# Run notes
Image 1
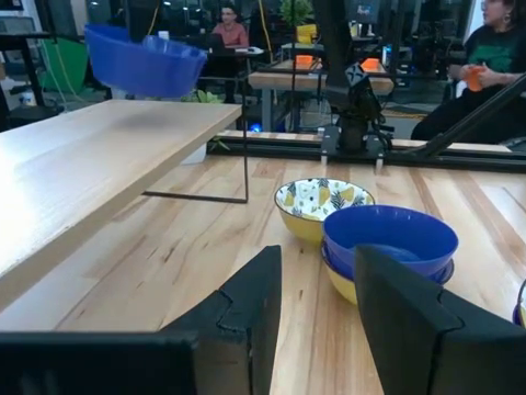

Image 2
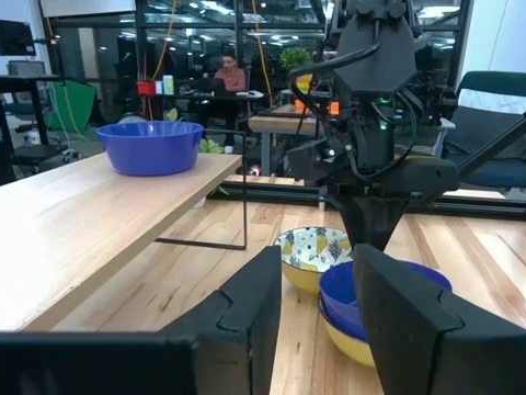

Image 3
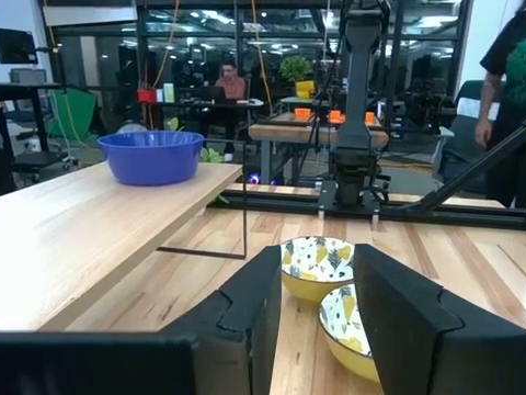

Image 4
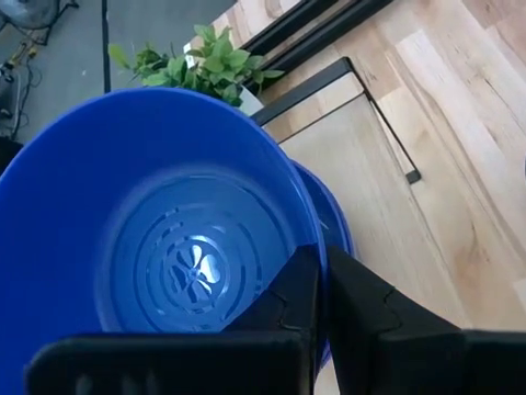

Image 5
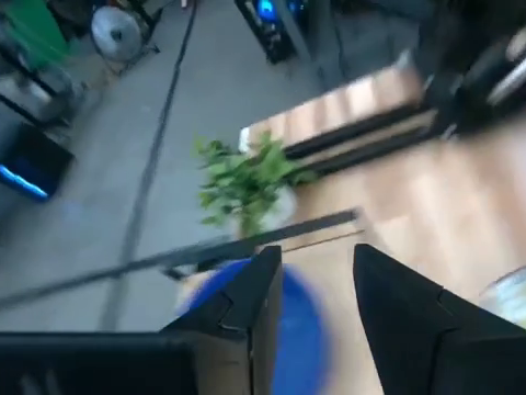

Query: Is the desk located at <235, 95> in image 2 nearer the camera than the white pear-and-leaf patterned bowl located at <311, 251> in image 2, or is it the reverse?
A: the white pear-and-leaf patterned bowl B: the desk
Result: A
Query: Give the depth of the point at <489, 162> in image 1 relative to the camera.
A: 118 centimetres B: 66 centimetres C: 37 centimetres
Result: B
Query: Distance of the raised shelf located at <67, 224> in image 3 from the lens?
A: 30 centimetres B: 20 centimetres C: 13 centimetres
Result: A
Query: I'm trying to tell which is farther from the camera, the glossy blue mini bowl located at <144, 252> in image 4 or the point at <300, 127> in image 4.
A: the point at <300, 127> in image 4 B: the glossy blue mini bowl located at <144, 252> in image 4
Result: A
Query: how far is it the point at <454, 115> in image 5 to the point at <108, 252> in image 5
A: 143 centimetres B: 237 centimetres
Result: B
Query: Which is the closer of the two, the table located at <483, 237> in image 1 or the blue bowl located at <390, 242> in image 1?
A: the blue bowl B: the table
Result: A
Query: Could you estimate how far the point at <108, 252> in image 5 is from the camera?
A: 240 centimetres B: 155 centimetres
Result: A
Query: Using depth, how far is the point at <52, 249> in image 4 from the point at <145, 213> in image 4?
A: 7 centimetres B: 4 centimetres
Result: B
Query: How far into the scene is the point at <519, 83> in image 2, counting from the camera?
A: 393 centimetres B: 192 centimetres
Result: B
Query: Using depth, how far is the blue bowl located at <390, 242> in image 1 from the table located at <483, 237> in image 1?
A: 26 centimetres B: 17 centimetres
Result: B
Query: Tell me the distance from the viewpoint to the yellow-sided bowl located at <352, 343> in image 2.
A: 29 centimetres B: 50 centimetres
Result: A
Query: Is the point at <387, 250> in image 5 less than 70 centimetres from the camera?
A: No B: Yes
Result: B
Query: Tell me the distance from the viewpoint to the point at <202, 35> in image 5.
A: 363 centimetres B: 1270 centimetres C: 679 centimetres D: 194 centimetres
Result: A
